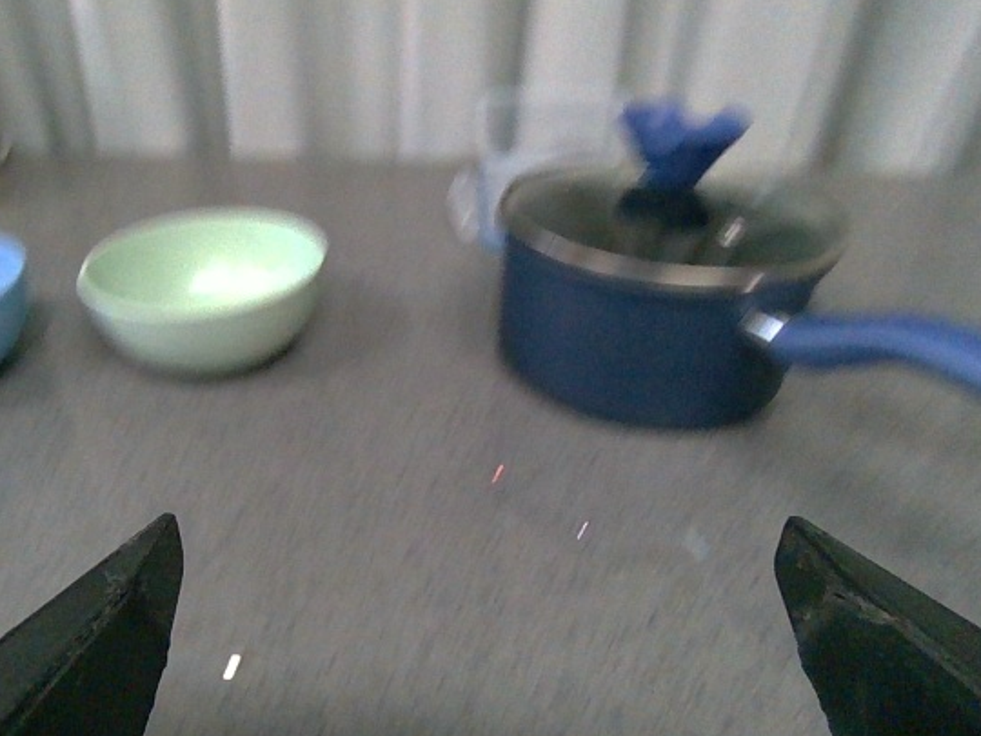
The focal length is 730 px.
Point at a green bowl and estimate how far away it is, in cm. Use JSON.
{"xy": [204, 291], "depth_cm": 46.6}
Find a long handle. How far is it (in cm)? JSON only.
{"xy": [938, 346], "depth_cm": 25.1}
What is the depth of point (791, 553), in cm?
9.8
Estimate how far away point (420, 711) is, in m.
0.237
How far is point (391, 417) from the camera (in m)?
0.374
